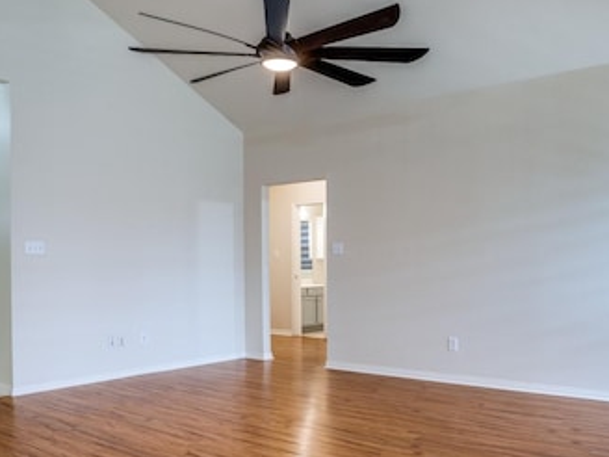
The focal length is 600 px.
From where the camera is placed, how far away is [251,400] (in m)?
4.94

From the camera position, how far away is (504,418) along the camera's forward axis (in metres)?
4.17

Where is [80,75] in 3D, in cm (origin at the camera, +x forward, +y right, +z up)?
(590, -207, 141)

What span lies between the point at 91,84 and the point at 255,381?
3.23 m

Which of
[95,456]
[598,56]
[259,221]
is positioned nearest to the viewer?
[95,456]

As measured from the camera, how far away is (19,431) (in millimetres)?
4140

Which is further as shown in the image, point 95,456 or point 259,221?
point 259,221

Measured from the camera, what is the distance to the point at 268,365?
6.65 meters

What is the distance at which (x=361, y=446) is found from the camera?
11.8 ft

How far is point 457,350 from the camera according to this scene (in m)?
5.47

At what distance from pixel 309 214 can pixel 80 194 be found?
4.43 m

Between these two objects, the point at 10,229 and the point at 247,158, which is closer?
the point at 10,229

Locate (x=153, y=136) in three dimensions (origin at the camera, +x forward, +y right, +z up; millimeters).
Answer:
(6458, -1556, 938)

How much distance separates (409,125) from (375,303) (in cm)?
182

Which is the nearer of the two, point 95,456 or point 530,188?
point 95,456

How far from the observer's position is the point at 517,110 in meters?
5.20

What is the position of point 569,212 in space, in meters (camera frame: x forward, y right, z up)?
(4.86, 2.22, 0.13)

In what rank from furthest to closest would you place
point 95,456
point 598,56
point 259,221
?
point 259,221
point 598,56
point 95,456

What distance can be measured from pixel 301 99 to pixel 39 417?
149 inches

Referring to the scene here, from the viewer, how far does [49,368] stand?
5.49 meters

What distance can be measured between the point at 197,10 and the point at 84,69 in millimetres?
1269

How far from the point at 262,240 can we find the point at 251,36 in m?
2.42

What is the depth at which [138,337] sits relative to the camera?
20.3ft
